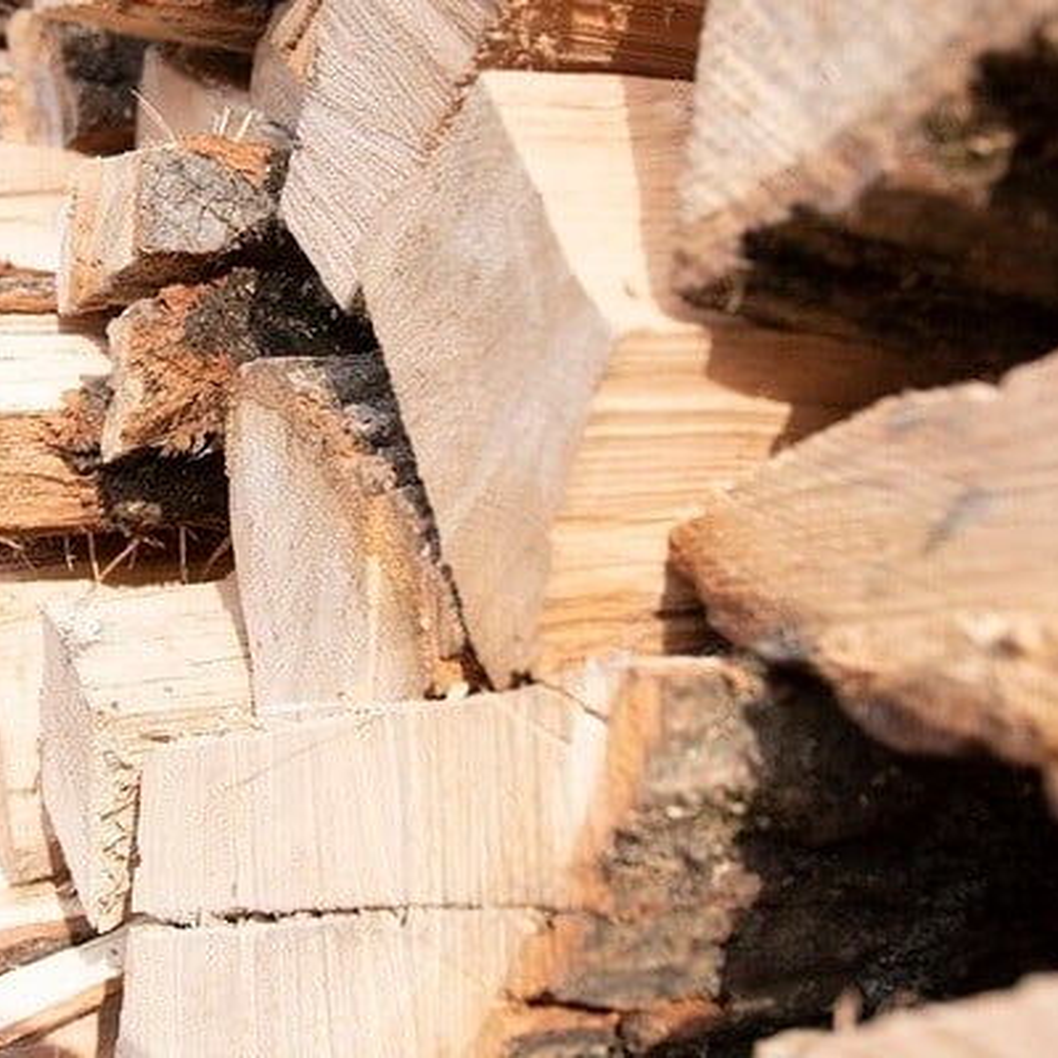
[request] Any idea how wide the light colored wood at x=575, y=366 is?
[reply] Somewhere near 5.5 inches.
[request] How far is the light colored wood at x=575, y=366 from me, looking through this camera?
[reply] 26.0 inches, roughly.
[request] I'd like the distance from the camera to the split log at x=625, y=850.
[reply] Looks like 25.7 inches.
